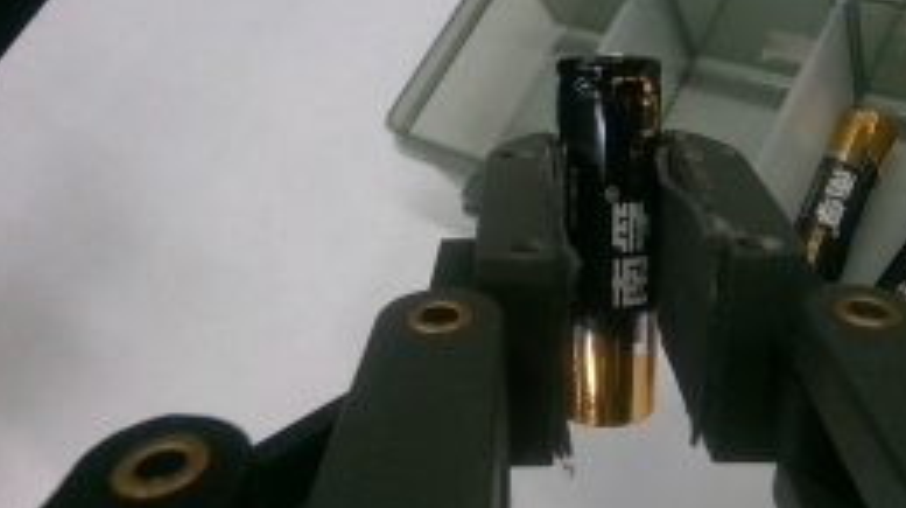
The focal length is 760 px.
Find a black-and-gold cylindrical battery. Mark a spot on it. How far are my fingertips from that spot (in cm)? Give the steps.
Where the fingertips would meet: pixel (611, 261), depth ≈ 11.2 cm
Black-and-gold cylindrical battery: pixel (606, 82), depth ≈ 9.2 cm
Forward = object depth - fingertip depth = 9.2 - 11.2 = -2.0 cm
Right of the fingertips ≈ -0.2 cm
Down from the fingertips ≈ -2.3 cm
Total distance = √(forward² + right² + down²) = √((-2.0)² + (-0.2)² + (-2.3)²) = 3.1 cm
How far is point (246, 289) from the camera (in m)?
0.254
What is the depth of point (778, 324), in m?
0.079
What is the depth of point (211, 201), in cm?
28.1
